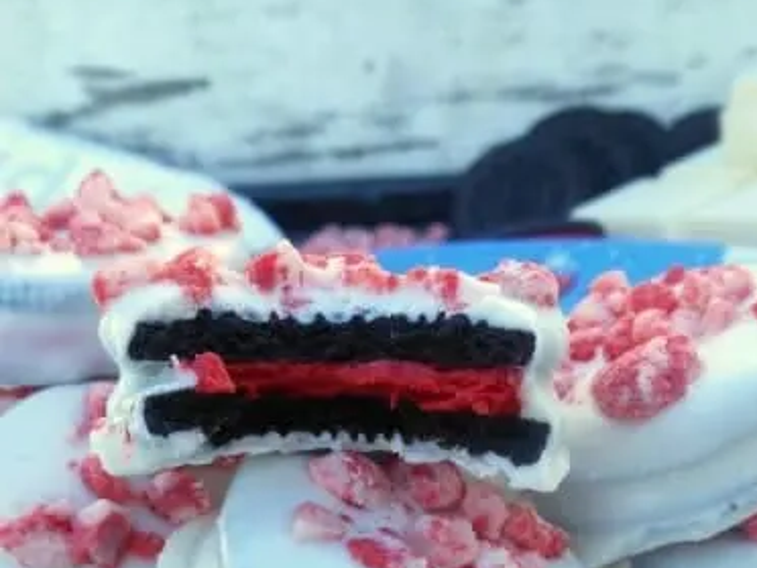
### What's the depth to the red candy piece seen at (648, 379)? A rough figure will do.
29 centimeters.

